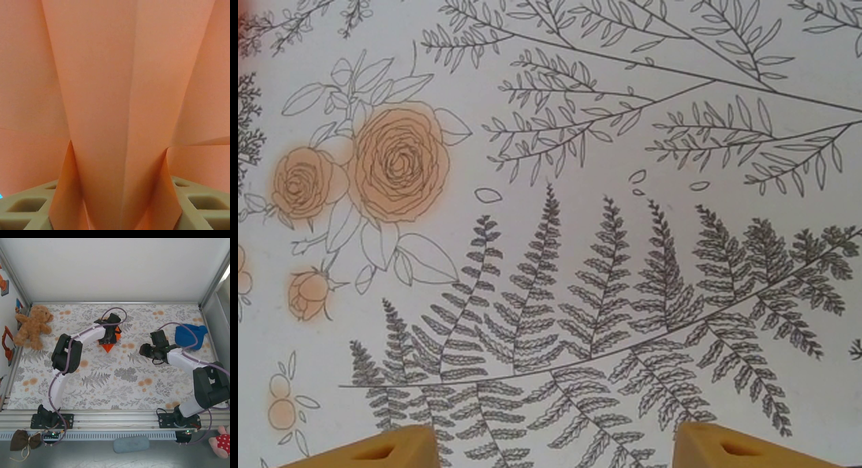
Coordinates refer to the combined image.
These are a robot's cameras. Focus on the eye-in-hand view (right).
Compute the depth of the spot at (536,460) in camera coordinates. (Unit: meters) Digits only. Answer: 0.154
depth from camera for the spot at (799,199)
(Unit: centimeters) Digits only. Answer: 13.5
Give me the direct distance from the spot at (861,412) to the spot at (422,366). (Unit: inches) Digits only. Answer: 4.9
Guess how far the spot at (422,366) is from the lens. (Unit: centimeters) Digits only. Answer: 17.0
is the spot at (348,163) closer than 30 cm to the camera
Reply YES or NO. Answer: YES.
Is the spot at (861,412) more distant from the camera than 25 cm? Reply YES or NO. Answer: NO.
